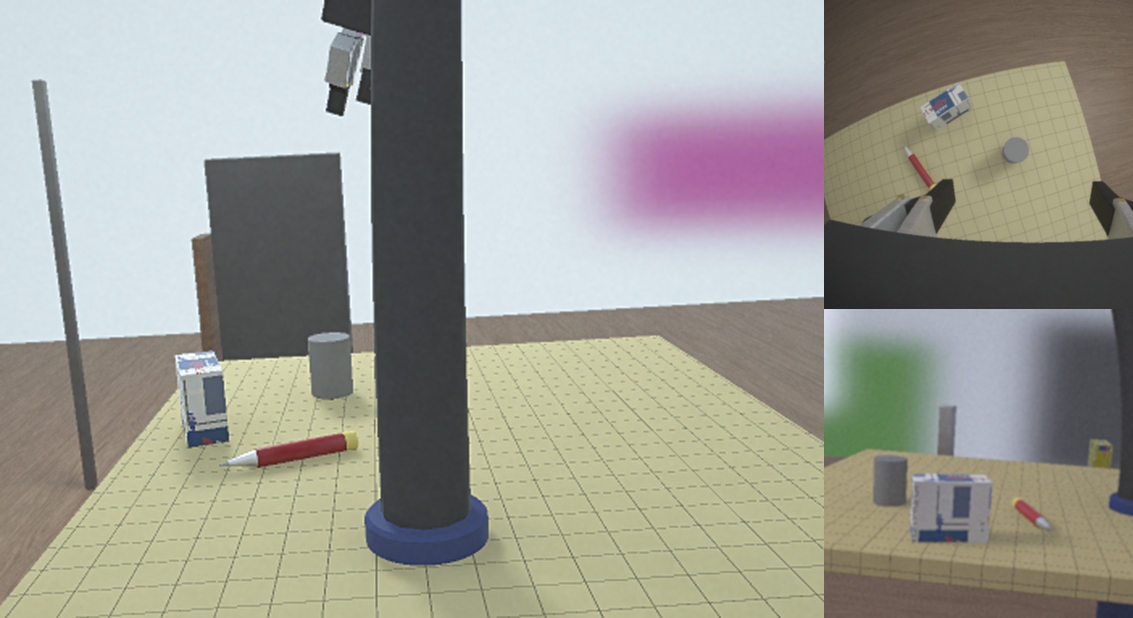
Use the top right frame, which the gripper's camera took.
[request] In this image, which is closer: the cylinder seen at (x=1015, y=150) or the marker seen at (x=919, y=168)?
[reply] cylinder
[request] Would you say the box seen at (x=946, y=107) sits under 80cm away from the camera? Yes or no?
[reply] Yes.
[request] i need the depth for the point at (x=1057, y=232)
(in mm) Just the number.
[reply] 434
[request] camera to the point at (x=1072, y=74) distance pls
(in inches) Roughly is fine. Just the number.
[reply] 50
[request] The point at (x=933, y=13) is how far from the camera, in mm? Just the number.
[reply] 1369
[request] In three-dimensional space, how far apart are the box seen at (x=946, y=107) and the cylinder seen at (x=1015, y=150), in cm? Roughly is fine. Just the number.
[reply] 16
